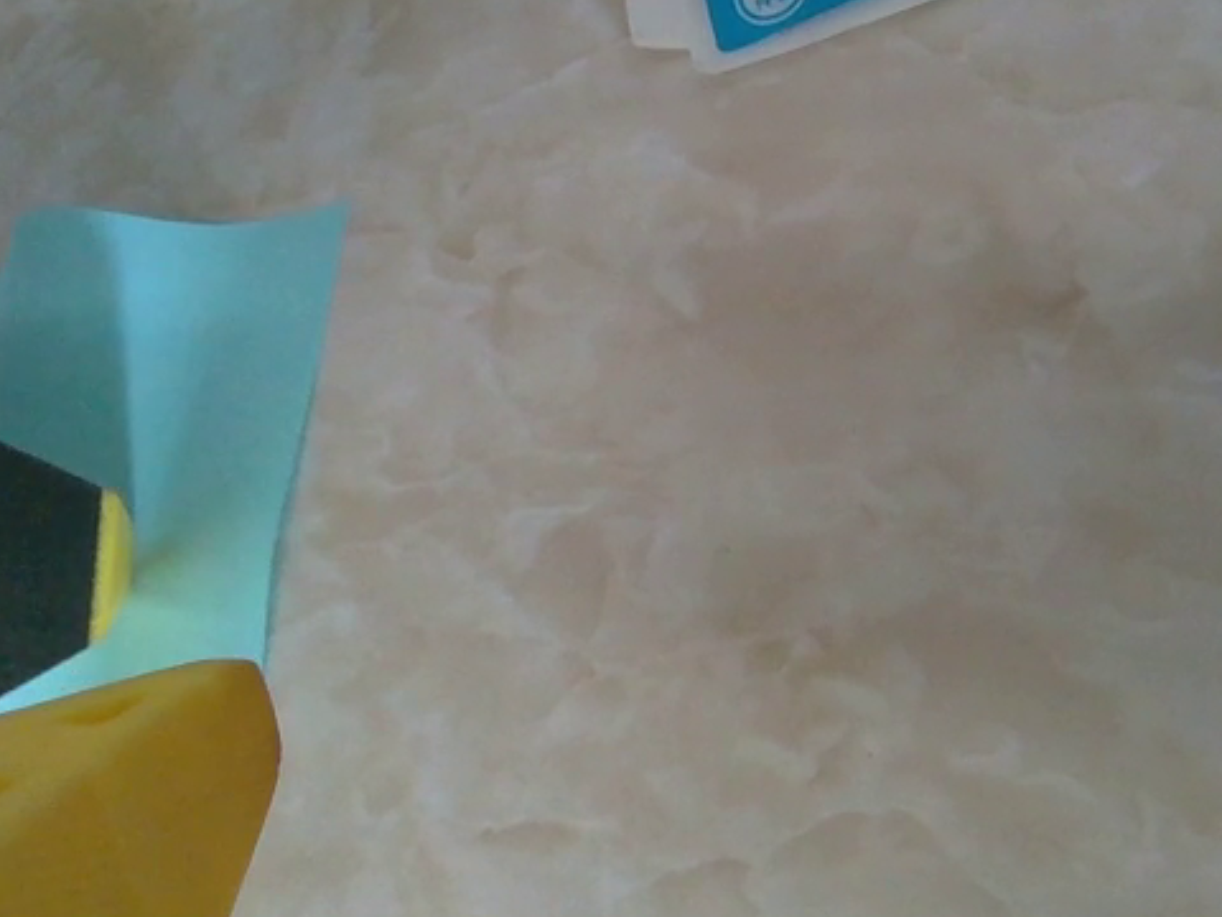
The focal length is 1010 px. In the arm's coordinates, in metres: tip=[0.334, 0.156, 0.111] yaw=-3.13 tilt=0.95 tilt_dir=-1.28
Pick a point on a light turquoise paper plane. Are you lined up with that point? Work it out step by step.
Light turquoise paper plane: at (138, 350)
Where the gripper would land if it went straight down: (964, 760)
Error right in the image ~ -0.233 m
Error up in the image ~ 0.115 m
Image right, in the arm's axes = (cos(yaw), sin(yaw)) = (cos(-3.13), sin(-3.13)) = (-1.000, -0.012)
Image up, in the arm's axes = (-sin(yaw), cos(yaw)) = (0.012, -1.000)
Move = error right * image right + error up * image up = -0.233 * (-1.000, -0.012) + 0.115 * (0.012, -1.000) = (0.234, -0.112) m
Target = tip + move = (0.334, 0.156) + (0.234, -0.112) = (0.568, 0.044) m
Distance to move = sqrt(0.234**2 + (-0.112)**2) = 0.259 m
Lined up (within 0.02 m)? 0.259 >= 0.02, so no
